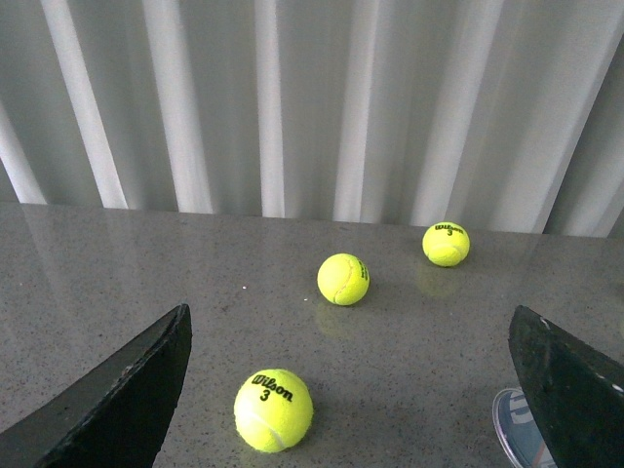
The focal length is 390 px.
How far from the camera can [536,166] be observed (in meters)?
0.64

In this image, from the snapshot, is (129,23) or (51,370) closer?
(51,370)

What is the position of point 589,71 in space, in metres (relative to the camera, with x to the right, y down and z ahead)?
(0.399, -0.241, 0.553)

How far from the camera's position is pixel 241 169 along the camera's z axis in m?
0.69

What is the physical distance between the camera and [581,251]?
67.7cm

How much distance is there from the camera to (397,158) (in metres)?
0.65

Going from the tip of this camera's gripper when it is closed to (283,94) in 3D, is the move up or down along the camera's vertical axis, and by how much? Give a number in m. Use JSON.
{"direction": "up", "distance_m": 0.239}

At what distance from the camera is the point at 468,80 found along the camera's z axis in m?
0.57

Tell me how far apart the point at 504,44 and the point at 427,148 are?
17.9 cm

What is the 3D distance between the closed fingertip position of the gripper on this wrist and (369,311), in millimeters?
418

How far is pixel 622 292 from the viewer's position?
22.63 inches

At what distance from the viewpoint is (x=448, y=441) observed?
35.7 centimetres

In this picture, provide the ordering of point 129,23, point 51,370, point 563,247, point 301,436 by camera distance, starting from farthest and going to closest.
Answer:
1. point 563,247
2. point 129,23
3. point 51,370
4. point 301,436

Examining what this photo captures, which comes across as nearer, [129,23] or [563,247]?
[129,23]

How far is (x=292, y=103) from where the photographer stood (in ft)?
1.96

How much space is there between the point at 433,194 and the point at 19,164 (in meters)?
0.72

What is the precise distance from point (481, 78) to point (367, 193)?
24.6cm

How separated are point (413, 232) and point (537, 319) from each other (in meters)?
0.62

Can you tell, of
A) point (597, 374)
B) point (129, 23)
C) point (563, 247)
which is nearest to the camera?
point (597, 374)

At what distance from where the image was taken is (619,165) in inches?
24.74

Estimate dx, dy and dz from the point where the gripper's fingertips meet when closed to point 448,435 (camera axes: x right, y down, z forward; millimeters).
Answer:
(120, 162, 260)

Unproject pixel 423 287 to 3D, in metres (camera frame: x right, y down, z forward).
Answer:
(0.161, 0.068, 0.560)

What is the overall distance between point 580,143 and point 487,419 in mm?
500

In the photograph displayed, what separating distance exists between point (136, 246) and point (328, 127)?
0.36 m

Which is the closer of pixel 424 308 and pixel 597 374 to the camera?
pixel 597 374

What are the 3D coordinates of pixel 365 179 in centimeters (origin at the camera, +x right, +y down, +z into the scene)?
(9.1, -10.2, 66.4)

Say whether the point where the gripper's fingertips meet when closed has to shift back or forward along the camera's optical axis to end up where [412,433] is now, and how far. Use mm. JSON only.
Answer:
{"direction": "forward", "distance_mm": 260}
